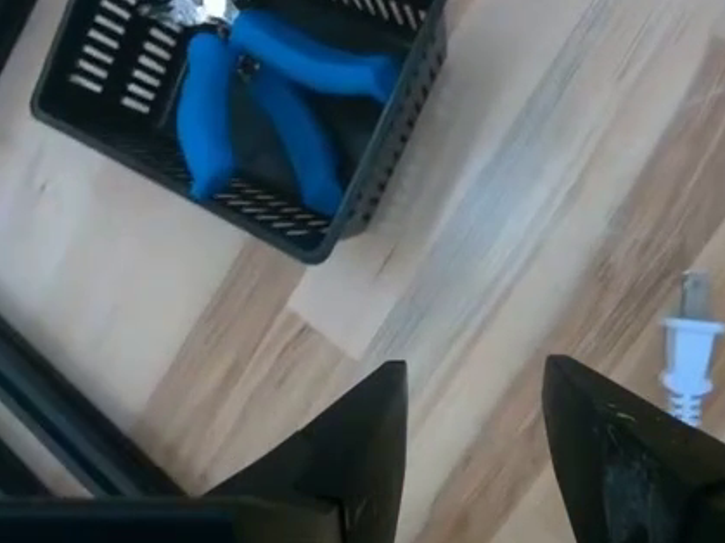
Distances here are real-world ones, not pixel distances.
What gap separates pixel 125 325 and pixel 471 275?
0.182 metres

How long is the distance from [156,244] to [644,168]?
0.230 m

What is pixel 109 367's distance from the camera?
0.304 meters

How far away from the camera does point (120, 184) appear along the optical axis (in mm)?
307

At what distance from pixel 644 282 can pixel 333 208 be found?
5.09 inches

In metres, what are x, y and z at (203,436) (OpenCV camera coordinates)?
(-0.076, 0.080, 0.278)

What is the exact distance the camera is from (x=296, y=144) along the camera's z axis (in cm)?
24.4

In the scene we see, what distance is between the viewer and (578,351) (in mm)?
209

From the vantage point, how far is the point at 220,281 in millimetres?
279

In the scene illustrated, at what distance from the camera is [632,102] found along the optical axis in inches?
8.12

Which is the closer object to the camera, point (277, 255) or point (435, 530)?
point (435, 530)

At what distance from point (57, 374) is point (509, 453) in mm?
241

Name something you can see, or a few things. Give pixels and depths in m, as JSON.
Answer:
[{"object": "small blue-handled scissors", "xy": [265, 101], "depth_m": 0.247}]

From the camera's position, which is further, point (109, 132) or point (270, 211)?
point (109, 132)

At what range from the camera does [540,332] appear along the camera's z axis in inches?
8.48

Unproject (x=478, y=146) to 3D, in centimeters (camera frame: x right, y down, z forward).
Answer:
(4.8, -5.2, 23.0)

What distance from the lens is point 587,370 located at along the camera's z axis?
95mm

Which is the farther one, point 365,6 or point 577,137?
point 365,6
